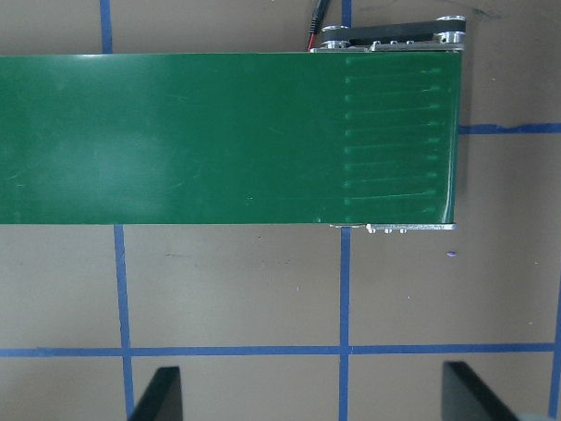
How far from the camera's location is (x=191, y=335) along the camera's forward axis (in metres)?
0.48

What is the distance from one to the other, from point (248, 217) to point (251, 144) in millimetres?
66

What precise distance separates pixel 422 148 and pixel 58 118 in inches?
12.72

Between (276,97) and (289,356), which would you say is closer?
(276,97)

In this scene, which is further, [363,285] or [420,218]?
[363,285]

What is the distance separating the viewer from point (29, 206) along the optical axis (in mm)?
389

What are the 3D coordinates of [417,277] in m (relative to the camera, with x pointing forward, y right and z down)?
(0.466, 0.149, 0.073)

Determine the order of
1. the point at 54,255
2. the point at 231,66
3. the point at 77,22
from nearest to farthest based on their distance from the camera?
the point at 231,66 → the point at 77,22 → the point at 54,255

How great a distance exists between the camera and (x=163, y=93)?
1.223ft

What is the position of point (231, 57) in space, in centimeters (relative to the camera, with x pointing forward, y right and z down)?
(36.6, -4.2, -13.0)

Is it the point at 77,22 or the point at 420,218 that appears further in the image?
the point at 77,22

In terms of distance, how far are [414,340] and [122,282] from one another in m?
0.33

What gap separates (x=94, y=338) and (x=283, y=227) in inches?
9.78

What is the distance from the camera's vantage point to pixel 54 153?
1.253 ft

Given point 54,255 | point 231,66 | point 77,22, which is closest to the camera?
point 231,66

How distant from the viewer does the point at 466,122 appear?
0.44 m

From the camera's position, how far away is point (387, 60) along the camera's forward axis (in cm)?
36.5

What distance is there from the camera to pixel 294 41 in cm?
42.9

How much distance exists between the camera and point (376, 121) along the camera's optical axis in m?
0.38

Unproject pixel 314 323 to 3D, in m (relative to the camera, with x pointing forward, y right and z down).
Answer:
(0.475, 0.038, 0.126)

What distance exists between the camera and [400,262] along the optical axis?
463 millimetres

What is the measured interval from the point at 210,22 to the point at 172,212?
19.5 centimetres

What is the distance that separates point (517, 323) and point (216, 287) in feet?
1.10
